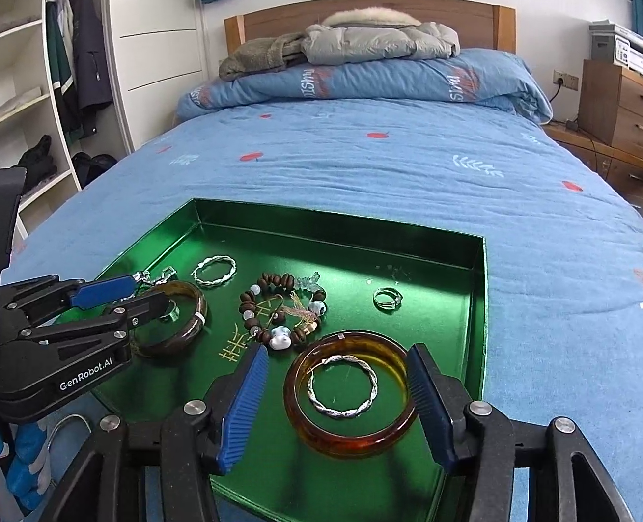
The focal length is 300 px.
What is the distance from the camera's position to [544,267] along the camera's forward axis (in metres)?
0.228

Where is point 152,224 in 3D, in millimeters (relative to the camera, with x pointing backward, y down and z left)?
(-357, -49, 226)

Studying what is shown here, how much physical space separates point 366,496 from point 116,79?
164.5cm

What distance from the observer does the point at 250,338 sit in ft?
0.623

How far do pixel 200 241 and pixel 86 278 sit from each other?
0.523 feet

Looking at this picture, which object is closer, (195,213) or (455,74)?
(195,213)

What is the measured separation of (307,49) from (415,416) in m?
1.211

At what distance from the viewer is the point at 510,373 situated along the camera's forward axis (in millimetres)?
156

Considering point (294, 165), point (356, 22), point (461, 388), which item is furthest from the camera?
point (356, 22)

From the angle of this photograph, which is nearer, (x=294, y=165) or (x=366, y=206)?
(x=366, y=206)

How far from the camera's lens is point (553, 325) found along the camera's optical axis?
17.6cm

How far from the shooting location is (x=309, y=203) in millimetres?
353

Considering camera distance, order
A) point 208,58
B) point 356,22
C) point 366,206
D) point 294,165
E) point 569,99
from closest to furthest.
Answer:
point 366,206, point 294,165, point 356,22, point 569,99, point 208,58

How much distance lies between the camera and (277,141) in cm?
59.3

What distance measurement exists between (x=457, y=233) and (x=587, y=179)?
480 millimetres

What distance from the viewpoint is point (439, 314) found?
0.201 metres

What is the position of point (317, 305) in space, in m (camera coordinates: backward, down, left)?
(-0.201, 0.030, 0.003)

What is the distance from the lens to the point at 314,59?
972 millimetres

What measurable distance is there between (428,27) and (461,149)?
0.867 m

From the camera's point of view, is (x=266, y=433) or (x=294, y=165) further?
(x=294, y=165)

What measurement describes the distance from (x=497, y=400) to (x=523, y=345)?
51 mm

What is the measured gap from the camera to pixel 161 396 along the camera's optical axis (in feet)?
0.542

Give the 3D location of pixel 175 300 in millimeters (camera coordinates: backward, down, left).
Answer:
(-232, 32, 123)
